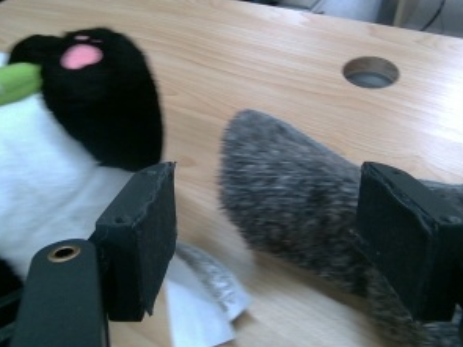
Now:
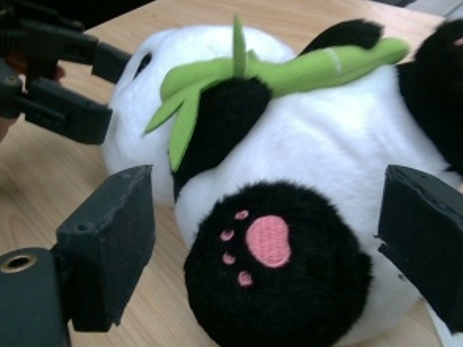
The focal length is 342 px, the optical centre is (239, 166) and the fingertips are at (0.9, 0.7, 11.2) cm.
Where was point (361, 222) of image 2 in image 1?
out of view
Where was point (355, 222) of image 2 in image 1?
out of view
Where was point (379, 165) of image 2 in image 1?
[7, 177]
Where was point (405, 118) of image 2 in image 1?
[56, 126]
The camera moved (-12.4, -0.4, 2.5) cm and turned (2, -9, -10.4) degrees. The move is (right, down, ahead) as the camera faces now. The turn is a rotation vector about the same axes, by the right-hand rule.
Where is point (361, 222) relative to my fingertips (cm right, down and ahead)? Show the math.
Same point in image 1: out of view, so can't triangulate
Depth ≈ 12.1 cm
Right of the camera = (x − centre x) × depth / focal length = (361 − 239) × 12.1 / 342 = 4.3 cm
Down from the camera = (y − centre y) × depth / focal length = (222 − 166) × 12.1 / 342 = 2.0 cm
From the fingertips = (right, down, depth) − fingertips = (4.3, 2.0, 12.1) − (0.9, 0.7, 11.2) = (3.4, 1.3, 0.9) cm
Would the fingertips close on that exact spot? maybe
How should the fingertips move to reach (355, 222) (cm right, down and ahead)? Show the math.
Same point in image 1: out of view, so can't triangulate
Depth ≈ 12.1 cm
Right of the camera = (x − centre x) × depth / focal length = (355 − 239) × 12.1 / 342 = 4.1 cm
Down from the camera = (y − centre y) × depth / focal length = (222 − 166) × 12.1 / 342 = 2.0 cm
From the fingertips = (right, down, depth) − fingertips = (4.1, 2.0, 12.1) − (0.9, 0.7, 11.2) = (3.2, 1.3, 0.9) cm
Would the fingertips close on that exact spot? maybe
